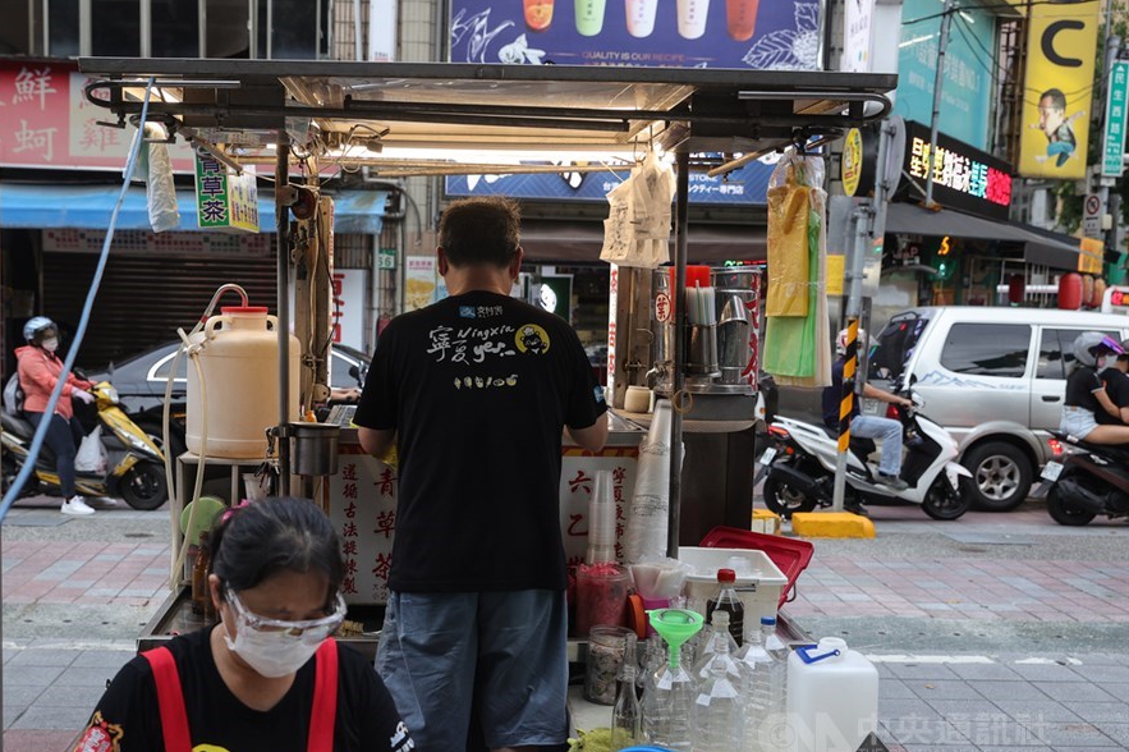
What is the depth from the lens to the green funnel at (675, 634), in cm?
261.1
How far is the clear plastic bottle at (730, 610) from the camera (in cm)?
302.1
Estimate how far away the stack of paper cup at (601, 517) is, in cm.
341.6
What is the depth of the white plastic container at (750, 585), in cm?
316.0
